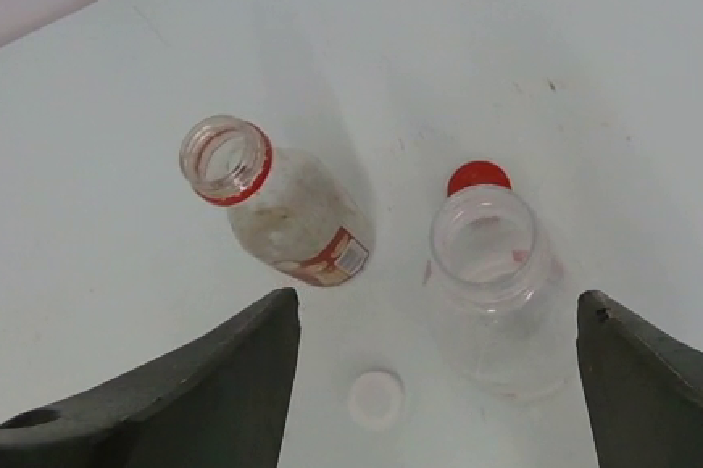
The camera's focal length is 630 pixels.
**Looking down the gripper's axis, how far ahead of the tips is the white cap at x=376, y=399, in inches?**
3.1 in.

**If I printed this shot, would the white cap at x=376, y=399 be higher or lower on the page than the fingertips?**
Lower.

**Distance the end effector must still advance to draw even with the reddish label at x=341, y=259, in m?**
0.136 m.

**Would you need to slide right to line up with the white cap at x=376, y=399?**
No.

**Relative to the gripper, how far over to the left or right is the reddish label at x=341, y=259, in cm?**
Left 5.6 cm.

